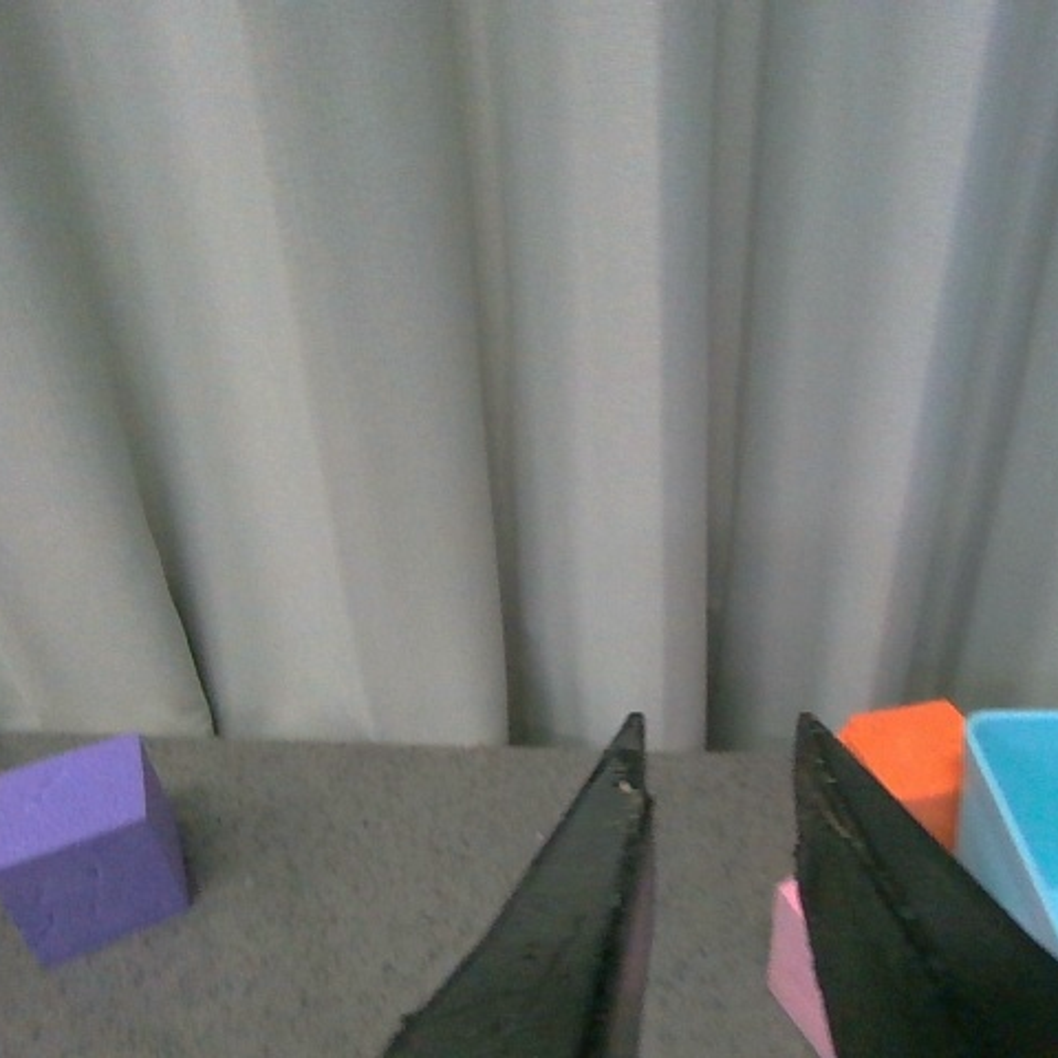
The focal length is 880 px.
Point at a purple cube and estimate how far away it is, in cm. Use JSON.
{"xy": [82, 858], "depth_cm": 37.0}
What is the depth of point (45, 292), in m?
0.377
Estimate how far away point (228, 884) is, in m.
0.418
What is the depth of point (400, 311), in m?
0.377
